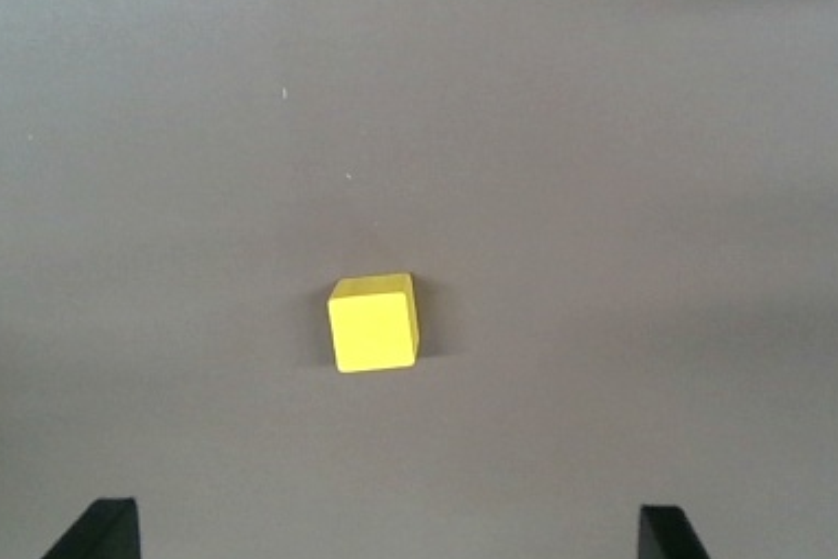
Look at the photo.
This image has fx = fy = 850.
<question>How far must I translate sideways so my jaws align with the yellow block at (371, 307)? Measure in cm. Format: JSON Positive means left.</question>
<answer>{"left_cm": 3.6}</answer>
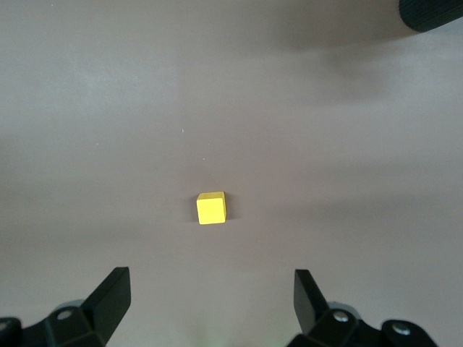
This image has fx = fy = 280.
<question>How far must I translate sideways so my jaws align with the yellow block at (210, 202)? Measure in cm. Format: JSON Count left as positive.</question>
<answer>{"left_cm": 2.9}</answer>
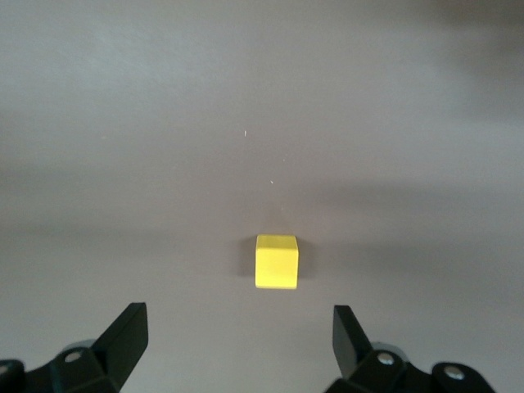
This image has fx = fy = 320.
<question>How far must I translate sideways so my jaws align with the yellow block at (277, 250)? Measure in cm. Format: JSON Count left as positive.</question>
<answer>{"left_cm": -2.8}</answer>
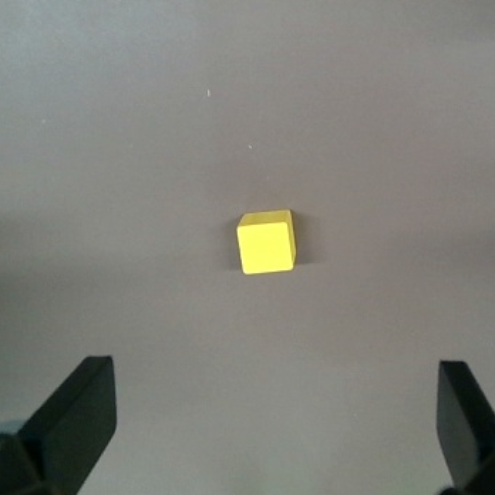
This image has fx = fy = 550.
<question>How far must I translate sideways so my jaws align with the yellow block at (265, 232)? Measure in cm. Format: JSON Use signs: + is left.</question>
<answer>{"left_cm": 3.6}</answer>
